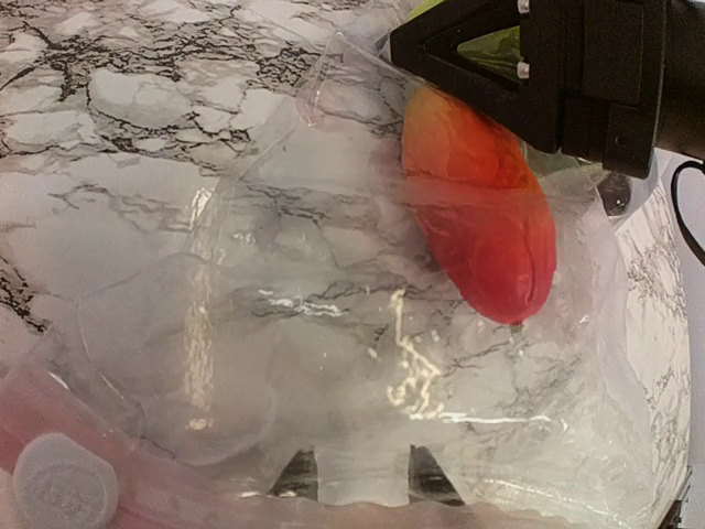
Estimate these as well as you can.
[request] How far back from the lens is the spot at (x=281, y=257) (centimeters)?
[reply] 12.2
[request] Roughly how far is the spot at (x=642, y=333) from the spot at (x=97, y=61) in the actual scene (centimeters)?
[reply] 44.8
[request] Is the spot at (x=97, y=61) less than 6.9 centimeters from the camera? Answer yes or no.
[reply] No.
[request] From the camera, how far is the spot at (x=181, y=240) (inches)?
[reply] 4.2
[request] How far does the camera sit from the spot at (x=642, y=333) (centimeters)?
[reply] 29.4
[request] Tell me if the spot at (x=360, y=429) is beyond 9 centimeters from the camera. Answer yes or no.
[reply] Yes.
